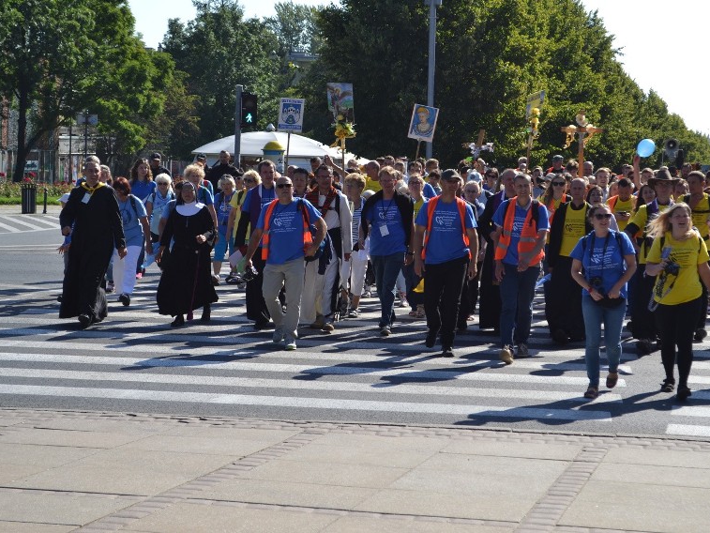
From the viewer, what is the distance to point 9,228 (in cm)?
3621

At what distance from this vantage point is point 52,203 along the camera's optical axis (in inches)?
2186

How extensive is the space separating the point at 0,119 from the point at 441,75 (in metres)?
36.5

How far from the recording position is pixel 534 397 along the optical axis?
10.3 metres

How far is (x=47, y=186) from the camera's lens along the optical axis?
62.0m

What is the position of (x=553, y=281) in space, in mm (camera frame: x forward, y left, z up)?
(13506, -2132, -156)

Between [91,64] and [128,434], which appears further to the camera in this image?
[91,64]

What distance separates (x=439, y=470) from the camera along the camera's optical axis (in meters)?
7.25

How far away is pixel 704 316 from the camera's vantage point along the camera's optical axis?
1246 cm

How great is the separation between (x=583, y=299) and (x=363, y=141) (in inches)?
1490

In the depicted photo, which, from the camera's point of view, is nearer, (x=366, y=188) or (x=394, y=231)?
(x=394, y=231)

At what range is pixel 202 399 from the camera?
996 centimetres

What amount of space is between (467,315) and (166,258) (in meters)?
3.52

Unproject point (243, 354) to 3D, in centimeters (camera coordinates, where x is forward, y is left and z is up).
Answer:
(1236, 109, -86)

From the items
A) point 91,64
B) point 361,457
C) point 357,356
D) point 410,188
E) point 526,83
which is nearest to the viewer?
point 361,457

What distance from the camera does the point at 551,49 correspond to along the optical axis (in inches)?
2347

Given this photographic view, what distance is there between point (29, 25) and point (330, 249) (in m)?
57.8

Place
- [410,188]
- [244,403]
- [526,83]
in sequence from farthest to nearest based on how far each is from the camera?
[526,83] > [410,188] > [244,403]

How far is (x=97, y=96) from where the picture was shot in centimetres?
7294

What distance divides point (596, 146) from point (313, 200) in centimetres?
5701

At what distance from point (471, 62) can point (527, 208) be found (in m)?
36.4

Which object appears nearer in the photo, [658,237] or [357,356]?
[658,237]

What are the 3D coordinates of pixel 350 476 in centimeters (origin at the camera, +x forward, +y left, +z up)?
(705, 3, -117)
